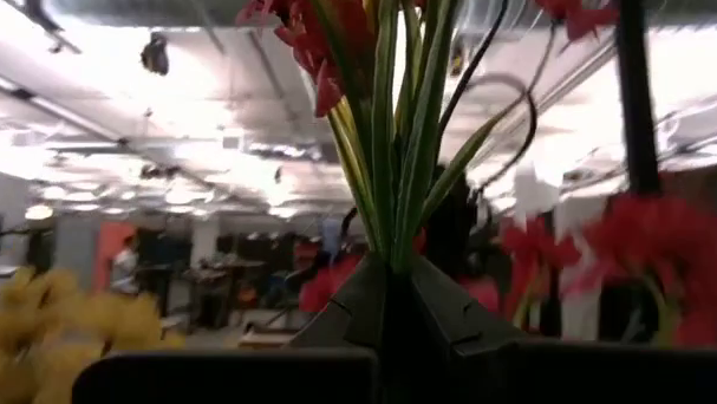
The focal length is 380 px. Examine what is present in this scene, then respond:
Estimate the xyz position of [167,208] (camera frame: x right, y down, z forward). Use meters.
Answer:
(-2.539, 0.087, 5.050)

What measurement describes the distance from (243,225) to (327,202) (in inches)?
46.18

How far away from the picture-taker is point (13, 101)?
355.7cm

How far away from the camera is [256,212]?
17.124 ft

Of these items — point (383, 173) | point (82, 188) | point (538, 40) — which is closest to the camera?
point (383, 173)

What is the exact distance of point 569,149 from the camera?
434.4cm

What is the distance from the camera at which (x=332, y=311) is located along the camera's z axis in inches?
2.76

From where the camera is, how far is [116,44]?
324.8 centimetres

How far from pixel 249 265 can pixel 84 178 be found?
2341 millimetres

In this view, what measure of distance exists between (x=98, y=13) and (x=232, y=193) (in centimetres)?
291.9

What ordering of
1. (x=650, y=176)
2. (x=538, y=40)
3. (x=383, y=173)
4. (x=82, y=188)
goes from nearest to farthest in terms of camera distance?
(x=383, y=173)
(x=650, y=176)
(x=538, y=40)
(x=82, y=188)

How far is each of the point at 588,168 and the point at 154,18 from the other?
449.7 cm

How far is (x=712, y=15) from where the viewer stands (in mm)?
2567

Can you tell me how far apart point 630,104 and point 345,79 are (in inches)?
26.62

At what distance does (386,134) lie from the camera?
10.5 centimetres

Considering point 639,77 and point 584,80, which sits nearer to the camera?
point 639,77

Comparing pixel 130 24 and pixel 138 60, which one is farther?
pixel 138 60

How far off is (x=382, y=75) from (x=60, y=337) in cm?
18.6

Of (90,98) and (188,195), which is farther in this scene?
(188,195)

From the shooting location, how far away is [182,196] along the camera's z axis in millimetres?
5113

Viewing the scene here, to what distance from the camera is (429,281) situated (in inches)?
3.32

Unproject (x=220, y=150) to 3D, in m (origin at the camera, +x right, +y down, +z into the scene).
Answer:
(-1.791, -0.665, 4.954)

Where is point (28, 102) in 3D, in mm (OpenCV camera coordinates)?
(-3146, -952, 3620)
